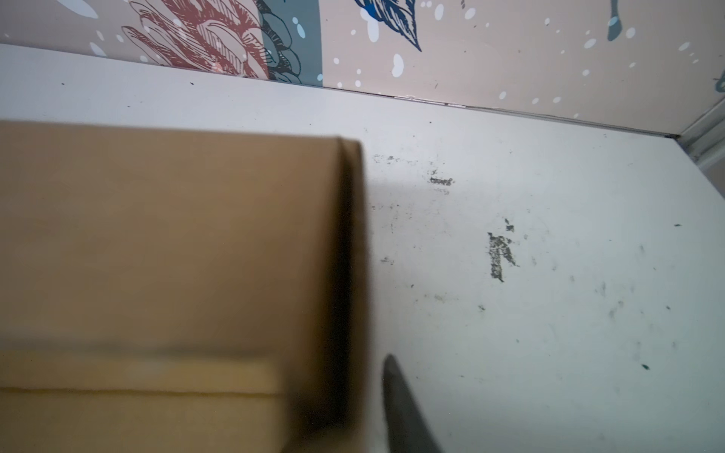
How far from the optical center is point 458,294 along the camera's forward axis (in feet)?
0.702

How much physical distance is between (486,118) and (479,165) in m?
0.093

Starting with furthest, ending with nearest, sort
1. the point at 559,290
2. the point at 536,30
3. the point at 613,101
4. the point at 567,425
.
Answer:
the point at 613,101
the point at 536,30
the point at 559,290
the point at 567,425

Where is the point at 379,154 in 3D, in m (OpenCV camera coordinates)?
(0.021, -0.075, 0.301)

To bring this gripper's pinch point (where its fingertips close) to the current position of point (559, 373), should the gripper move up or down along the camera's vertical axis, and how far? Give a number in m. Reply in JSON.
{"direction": "down", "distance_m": 0.053}

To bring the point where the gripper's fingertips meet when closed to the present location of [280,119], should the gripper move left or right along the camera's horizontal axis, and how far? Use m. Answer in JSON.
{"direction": "left", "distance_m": 0.102}

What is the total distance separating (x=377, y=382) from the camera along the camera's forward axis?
0.175 meters

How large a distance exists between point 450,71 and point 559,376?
363 millimetres

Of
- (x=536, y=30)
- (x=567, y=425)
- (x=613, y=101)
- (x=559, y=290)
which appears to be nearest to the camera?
(x=567, y=425)

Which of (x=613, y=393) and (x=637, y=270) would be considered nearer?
(x=613, y=393)

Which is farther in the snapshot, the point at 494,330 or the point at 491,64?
the point at 491,64

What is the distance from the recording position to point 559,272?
0.231 m

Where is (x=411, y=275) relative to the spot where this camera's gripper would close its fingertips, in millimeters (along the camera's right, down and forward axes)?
(44, -8, 126)

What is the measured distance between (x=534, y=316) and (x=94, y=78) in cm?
58.0

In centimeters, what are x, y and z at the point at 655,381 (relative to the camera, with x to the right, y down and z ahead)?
(21.7, 11.0, 18.7)

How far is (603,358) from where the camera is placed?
194 millimetres

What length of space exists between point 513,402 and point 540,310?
74 millimetres

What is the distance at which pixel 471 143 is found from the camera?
1.059ft

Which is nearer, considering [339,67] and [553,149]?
[553,149]

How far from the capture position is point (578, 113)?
0.387m

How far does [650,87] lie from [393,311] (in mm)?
465

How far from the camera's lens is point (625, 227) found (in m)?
0.265

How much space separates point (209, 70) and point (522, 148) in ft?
1.576

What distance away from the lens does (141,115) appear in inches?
12.26

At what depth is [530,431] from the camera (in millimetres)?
166

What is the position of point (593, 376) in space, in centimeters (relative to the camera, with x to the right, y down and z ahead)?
(17.0, 10.6, 18.6)

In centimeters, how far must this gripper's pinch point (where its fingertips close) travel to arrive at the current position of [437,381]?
11.4
